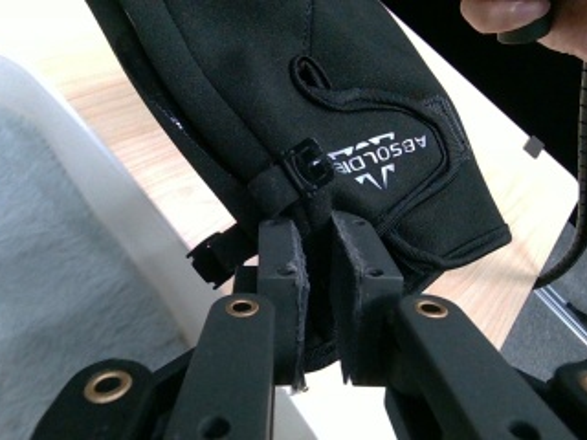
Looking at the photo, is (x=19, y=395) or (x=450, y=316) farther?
(x=19, y=395)

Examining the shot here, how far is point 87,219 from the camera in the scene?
19.0 cm

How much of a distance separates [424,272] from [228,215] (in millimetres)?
201

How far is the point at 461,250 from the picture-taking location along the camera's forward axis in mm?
125

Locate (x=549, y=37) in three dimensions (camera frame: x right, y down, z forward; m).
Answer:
(0.135, -0.097, 0.215)

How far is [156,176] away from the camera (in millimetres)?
293

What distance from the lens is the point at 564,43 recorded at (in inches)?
8.37

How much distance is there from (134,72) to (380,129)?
0.071 m

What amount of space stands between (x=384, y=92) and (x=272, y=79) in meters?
0.041

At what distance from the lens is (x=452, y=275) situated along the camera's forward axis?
0.360m

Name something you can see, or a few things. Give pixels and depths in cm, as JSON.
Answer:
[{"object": "gloves", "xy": [365, 110], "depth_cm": 12.2}]

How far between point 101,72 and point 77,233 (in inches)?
7.91

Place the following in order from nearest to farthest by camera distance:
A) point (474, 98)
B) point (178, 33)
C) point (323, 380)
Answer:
1. point (178, 33)
2. point (323, 380)
3. point (474, 98)

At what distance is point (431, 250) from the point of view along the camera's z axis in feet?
0.404

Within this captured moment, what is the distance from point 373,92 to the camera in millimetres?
123

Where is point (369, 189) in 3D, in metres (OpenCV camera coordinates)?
(0.022, -0.009, 0.115)

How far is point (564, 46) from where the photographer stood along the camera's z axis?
0.215m

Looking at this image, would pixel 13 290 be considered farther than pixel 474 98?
No
